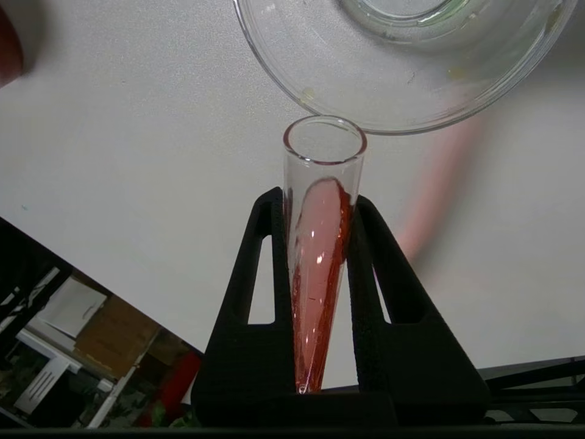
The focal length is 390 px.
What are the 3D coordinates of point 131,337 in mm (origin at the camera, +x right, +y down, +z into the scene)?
(-904, 662, 2179)

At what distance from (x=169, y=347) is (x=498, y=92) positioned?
3043 mm

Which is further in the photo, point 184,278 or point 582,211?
point 184,278

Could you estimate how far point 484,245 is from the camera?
20.4cm

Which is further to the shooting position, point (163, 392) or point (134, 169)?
point (163, 392)

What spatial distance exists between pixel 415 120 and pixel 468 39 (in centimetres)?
4.3

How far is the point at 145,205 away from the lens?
0.30 m

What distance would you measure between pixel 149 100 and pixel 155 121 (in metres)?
0.01

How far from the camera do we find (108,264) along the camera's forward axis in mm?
410

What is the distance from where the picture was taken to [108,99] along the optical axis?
23.3 cm

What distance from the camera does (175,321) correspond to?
0.45 metres

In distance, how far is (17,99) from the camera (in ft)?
0.88

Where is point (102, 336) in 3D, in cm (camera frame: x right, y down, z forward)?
(-103.3, 63.4, 210.1)

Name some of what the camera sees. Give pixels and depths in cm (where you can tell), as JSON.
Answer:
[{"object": "tube", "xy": [319, 244], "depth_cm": 11.5}, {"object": "clear glass container", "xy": [401, 67]}]

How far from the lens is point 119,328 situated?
85.18 inches

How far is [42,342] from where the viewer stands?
2.19 meters

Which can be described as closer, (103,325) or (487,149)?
(487,149)

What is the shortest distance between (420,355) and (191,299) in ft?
1.12
